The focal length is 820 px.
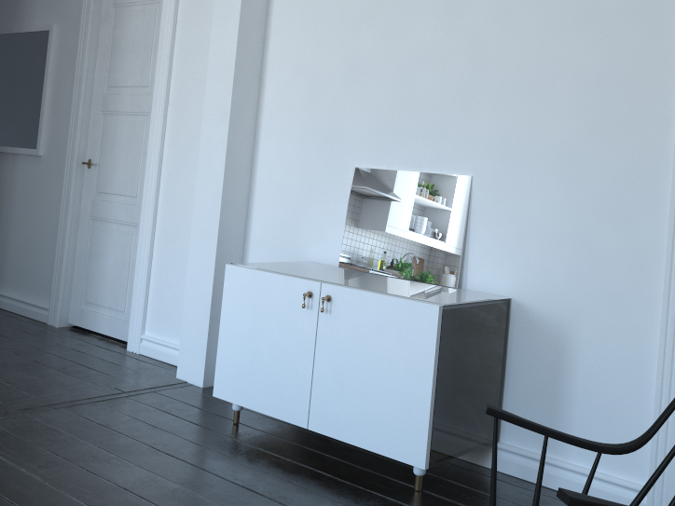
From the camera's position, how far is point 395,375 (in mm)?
3250

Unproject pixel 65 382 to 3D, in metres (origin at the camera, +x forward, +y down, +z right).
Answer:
(4.44, 0.66, -1.39)

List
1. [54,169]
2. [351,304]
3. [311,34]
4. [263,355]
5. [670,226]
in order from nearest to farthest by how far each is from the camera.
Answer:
[670,226] → [351,304] → [263,355] → [311,34] → [54,169]

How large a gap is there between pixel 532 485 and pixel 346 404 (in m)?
0.83

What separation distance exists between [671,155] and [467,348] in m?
6.96

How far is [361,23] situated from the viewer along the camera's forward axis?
4070 mm

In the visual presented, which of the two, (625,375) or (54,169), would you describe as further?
(54,169)

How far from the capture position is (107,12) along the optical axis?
562 centimetres

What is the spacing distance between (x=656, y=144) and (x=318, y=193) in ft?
5.84

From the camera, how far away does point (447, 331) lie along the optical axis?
31.9ft

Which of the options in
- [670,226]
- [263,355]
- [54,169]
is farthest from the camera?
[54,169]

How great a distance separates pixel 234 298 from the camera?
12.6 feet

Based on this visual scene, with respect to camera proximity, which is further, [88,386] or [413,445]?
[88,386]

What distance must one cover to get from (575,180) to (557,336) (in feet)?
2.13

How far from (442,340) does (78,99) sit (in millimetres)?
5396

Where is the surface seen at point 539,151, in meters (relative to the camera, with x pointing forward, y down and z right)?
(3.43, -0.43, 0.86)

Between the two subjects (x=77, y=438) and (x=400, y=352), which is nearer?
(x=400, y=352)

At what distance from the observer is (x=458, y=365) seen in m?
9.76

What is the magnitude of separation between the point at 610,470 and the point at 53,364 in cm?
305

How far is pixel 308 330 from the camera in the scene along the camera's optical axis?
11.7 ft

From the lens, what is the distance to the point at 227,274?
12.7 feet

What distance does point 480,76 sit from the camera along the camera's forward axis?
11.9ft

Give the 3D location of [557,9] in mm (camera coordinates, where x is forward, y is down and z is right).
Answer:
(3363, -1033, 936)
